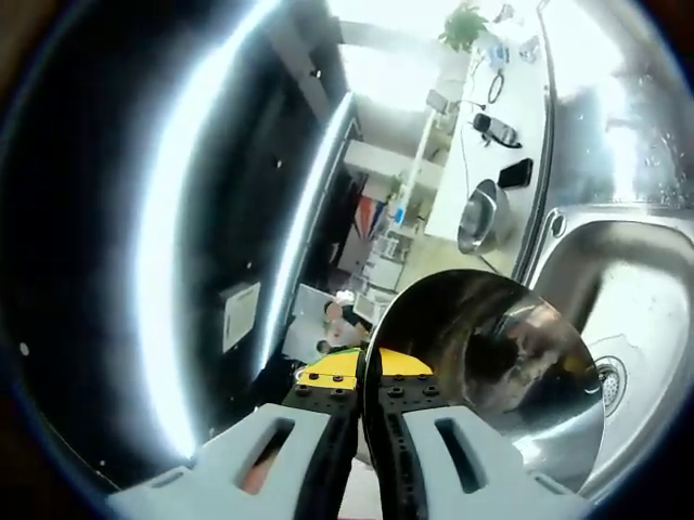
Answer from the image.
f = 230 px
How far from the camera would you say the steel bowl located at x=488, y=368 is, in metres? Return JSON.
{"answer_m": 0.15}
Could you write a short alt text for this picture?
A two-fingered gripper holds a shiny metal bowl by its rim beside a stainless steel sink.
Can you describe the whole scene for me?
This is a wide, fisheye view of an indoor room, tilted to one side, with bright light at the top and glowing strips along a dark surface on the left. In front, a gripper with pale fingers and yellow parts is pinching a metal bowl. A steel sink is on the right, next to a white counter with a plant and several small items on it.
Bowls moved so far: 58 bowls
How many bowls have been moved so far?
58 bowls
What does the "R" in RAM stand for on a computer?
Random
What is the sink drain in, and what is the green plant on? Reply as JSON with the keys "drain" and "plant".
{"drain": "in the metal sink basin", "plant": "on the white counter"}
